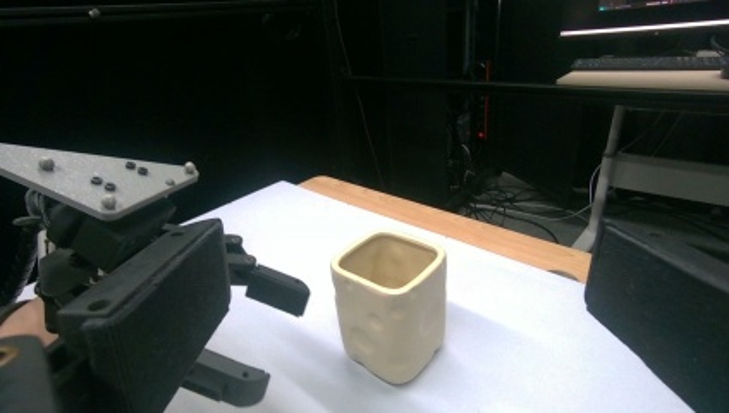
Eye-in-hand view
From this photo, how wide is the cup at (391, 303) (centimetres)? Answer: 9.5
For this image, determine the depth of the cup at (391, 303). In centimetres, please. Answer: 28.0
